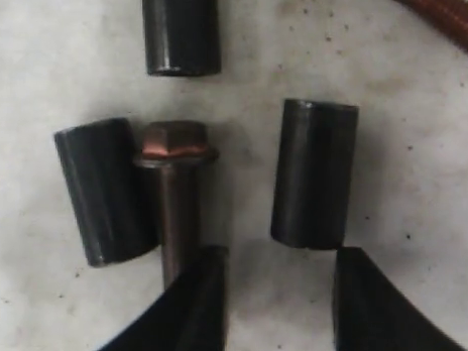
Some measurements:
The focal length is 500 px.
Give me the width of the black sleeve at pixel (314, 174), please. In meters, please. 0.017 meters.
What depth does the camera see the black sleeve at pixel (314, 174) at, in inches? 4.4 inches.
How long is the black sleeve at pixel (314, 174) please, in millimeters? 33 millimeters.
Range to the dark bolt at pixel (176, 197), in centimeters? 12.2 centimeters.
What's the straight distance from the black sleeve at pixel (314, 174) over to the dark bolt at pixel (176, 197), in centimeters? 3.5 centimeters.
